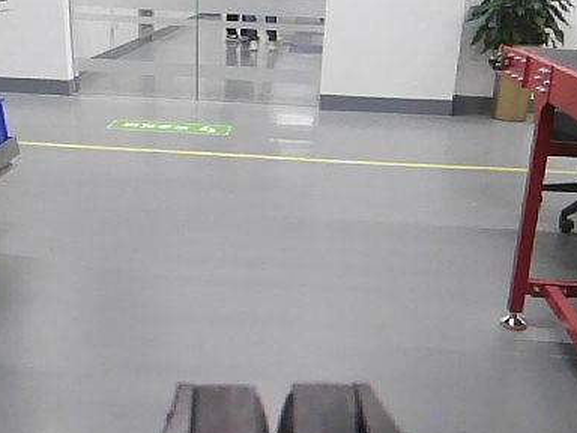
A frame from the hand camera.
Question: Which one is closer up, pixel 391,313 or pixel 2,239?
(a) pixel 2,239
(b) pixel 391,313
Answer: b

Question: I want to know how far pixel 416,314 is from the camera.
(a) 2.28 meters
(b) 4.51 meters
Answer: a

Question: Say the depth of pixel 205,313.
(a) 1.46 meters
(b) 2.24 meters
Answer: b

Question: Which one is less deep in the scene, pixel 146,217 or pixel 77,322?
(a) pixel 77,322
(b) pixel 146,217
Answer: a

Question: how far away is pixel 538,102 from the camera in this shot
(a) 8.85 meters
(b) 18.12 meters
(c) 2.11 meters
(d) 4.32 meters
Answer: c

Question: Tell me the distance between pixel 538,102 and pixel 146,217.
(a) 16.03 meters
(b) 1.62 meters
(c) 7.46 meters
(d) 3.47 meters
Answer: b

